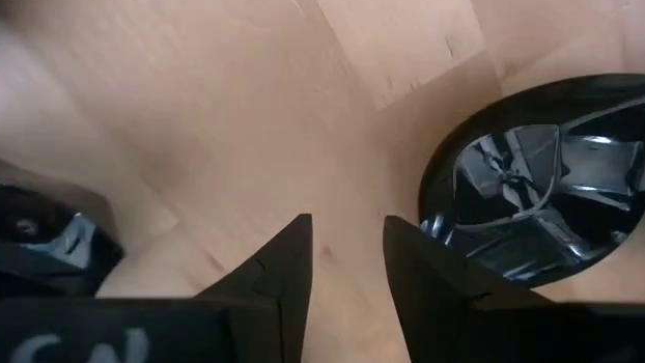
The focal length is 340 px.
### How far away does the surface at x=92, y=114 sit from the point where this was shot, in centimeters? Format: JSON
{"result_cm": 12.0}

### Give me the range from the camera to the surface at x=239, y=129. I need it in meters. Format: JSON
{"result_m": 0.126}

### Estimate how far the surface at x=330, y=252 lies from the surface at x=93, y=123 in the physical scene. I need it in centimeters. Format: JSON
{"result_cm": 10.5}

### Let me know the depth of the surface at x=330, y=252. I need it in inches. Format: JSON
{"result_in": 5.9}

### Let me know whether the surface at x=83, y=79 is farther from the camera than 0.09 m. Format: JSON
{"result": true}

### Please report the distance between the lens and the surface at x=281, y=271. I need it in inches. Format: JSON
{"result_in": 2.6}

